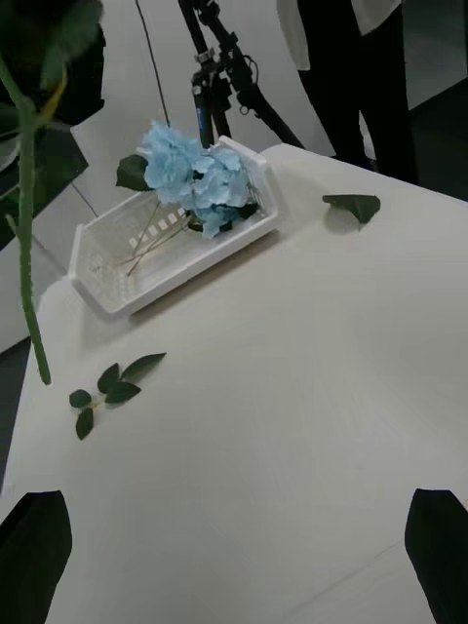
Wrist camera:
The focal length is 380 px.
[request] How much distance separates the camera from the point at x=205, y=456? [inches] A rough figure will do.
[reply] Approx. 16 inches
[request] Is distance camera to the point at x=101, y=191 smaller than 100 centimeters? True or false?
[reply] False
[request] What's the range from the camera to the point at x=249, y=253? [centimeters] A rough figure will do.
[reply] Approx. 65 centimeters
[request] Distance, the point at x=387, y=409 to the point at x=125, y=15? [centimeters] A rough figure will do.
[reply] Approx. 215 centimeters
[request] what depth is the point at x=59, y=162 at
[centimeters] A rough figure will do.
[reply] Approx. 181 centimeters
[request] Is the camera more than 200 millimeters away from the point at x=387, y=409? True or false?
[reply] True
